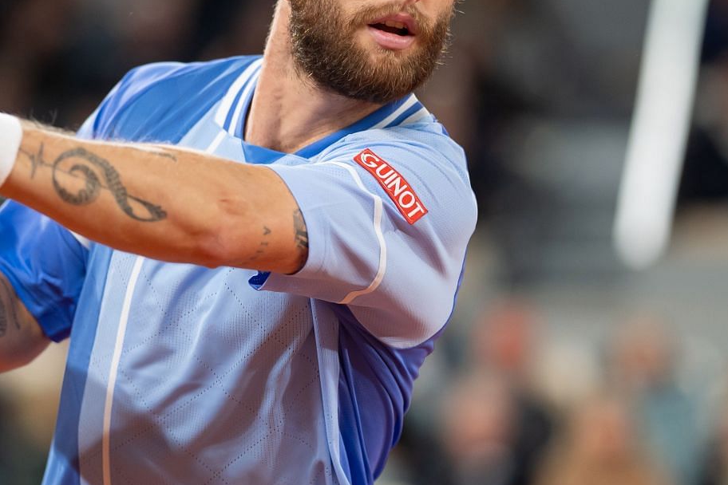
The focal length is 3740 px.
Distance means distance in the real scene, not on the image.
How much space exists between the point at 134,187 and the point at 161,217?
7cm

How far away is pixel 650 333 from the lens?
18124 mm

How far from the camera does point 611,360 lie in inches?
737

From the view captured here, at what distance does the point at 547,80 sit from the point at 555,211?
2.49 metres

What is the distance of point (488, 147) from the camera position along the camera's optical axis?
2216 cm

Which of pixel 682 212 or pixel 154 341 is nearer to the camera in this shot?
pixel 154 341

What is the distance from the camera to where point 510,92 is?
76.1 ft

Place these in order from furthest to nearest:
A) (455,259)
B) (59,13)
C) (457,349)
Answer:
(59,13), (457,349), (455,259)

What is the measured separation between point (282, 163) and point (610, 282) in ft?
52.2

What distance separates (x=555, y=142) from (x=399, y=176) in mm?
18292

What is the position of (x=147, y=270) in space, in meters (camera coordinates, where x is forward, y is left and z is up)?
(7.12, 0.41, -0.05)

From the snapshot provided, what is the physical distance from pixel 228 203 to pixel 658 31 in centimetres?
1961

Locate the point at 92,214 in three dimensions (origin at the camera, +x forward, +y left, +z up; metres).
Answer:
(5.79, 0.42, 0.04)

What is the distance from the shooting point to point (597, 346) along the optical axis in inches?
837

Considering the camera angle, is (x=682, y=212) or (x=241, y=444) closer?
(x=241, y=444)

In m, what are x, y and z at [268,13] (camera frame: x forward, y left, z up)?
(23.11, 0.59, 1.42)

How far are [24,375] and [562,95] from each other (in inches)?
277

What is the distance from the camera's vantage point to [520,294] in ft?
71.7

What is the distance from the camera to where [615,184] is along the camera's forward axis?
79.9ft

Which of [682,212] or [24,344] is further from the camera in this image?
[682,212]

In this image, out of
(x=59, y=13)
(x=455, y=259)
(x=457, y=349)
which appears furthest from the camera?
(x=59, y=13)

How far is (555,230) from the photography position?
2321 cm

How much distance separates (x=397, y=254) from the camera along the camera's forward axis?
6.39 metres
